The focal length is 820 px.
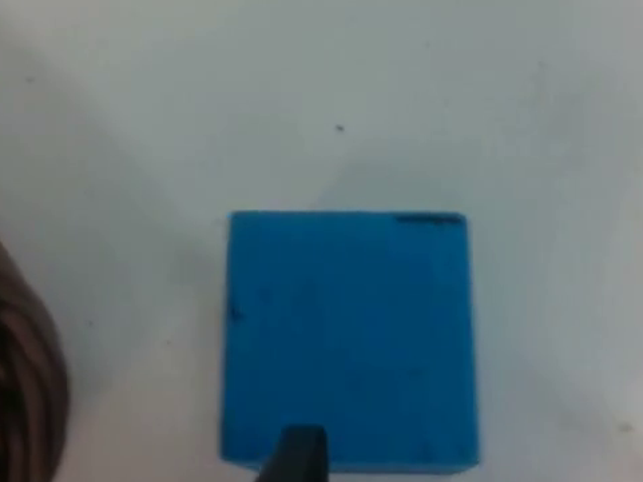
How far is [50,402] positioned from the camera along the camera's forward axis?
14.0 centimetres

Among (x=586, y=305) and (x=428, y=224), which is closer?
(x=428, y=224)

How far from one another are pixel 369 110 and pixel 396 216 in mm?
68

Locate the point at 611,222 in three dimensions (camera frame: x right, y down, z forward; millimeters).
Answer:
(74, -5, 208)

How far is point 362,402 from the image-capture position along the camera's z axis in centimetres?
15.1

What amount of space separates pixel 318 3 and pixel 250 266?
105mm

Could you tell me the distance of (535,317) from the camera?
0.202 meters

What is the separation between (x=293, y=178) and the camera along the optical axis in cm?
21.9

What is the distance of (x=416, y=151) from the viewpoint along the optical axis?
219mm

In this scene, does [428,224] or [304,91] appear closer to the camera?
[428,224]

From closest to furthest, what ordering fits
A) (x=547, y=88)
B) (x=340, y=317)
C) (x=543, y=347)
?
(x=340, y=317)
(x=543, y=347)
(x=547, y=88)

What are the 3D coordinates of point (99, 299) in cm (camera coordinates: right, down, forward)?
(-5.7, 1.5, 21.2)

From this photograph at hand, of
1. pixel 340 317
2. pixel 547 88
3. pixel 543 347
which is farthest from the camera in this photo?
pixel 547 88

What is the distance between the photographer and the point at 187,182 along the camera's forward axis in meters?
0.221

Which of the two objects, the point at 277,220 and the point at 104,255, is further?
the point at 104,255

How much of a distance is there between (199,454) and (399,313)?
71 mm

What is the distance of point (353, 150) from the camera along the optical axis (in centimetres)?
22.0

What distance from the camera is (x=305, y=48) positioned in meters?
0.231

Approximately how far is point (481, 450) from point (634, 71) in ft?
0.362

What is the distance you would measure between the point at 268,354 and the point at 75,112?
11.0 cm

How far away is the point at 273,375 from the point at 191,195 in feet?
0.261

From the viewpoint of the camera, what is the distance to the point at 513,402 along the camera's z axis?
196 mm

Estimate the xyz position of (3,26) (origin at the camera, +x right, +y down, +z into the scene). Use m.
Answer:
(-0.090, -0.061, 0.240)
